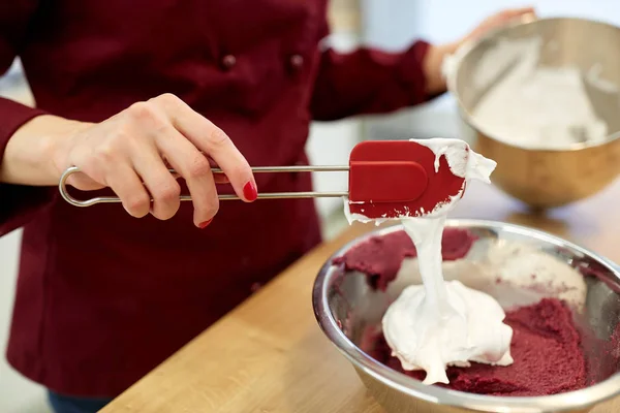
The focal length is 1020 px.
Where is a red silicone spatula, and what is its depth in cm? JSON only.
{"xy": [369, 181], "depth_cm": 68.5}
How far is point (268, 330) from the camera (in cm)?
81.9
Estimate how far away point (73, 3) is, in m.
0.805
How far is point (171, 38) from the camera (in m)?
0.825
